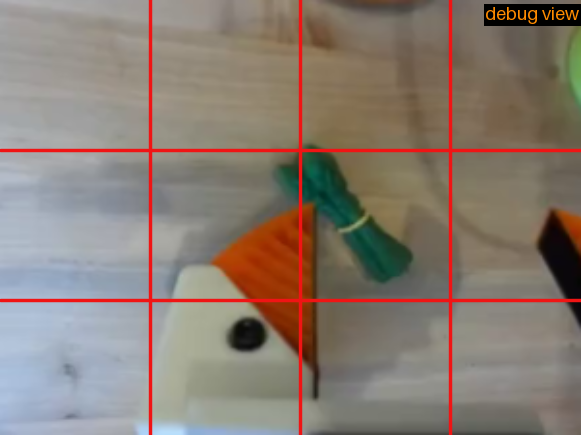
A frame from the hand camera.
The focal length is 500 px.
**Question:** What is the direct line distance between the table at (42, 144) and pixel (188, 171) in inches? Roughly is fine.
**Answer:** About 3 in apart.

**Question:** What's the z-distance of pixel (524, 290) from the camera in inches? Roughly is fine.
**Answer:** About 13 in.

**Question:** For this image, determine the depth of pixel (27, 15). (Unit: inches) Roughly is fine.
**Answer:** That's 11 in.

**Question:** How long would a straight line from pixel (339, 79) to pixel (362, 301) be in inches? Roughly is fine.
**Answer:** Roughly 6 in in a straight line.

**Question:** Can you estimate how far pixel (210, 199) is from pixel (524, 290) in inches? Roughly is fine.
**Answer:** 9 in

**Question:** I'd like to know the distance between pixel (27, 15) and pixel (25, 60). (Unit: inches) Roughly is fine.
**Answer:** I get 1 in.

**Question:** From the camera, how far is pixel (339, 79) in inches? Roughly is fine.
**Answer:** Approximately 12 in.

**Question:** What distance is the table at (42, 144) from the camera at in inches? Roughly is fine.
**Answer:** I'd estimate 11 in.

